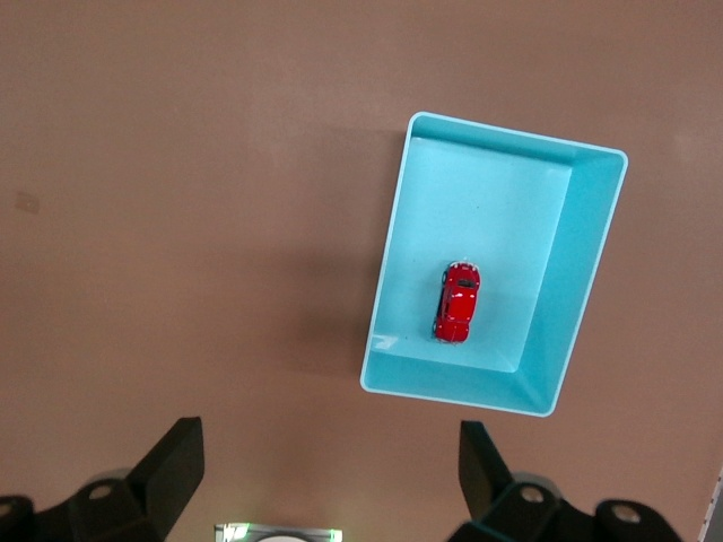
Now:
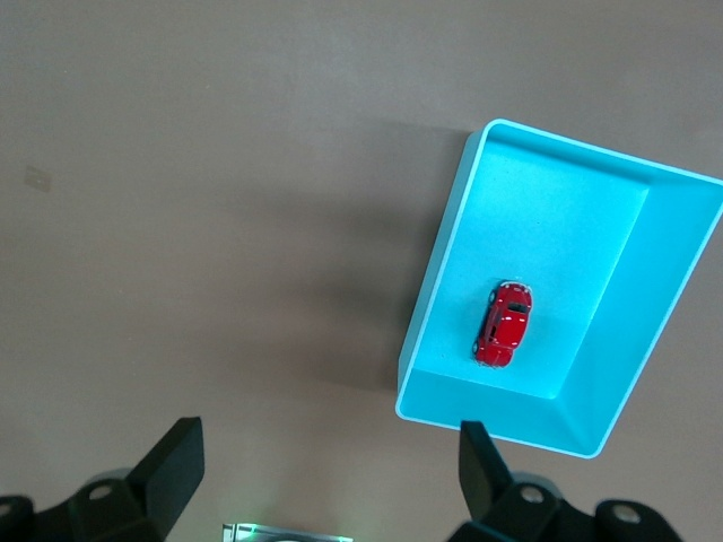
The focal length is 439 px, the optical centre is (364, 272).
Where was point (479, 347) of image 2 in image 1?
[438, 325]
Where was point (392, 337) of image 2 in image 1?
[358, 324]
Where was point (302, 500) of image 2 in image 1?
[288, 494]
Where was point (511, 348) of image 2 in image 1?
[466, 323]
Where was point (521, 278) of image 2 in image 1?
[468, 258]
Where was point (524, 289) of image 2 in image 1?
[472, 268]
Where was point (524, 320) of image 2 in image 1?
[474, 295]
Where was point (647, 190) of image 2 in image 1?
[570, 170]
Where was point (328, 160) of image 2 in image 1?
[284, 166]
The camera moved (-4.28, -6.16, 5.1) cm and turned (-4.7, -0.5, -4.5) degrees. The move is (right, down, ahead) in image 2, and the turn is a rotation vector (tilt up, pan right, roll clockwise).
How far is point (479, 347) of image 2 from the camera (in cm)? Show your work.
Same point in image 1: (438, 325)
Lens distortion: small
With the camera's turn undone = (438, 325) rotated by (4.7, 0.5, 4.5) degrees = (438, 295)
Shift in y = 295 - 347 = -52 px
Pixels from centre = 295 - 272 = 23 px
Depth = (focal length * move down - pixels from centre * move ahead) / shift = (439 * (-6.16) - 23 * 5.1) / (-52) = (-2704.24 - 117.3) / (-52) = -2821.54 / (-52) = 54.3 cm
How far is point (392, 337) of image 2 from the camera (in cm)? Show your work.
Same point in image 1: (358, 324)
Lens distortion: small
With the camera's turn undone = (358, 324) rotated by (4.7, 0.5, 4.5) degrees = (359, 287)
Shift in y = 287 - 337 = -50 px
Pixels from centre = 287 - 272 = 15 px
Depth = (focal length * move down - pixels from centre * move ahead) / shift = (439 * (-6.16) - 15 * 5.1) / (-50) = (-2704.24 - 76.5) / (-50) = -2780.74 / (-50) = 55.6 cm
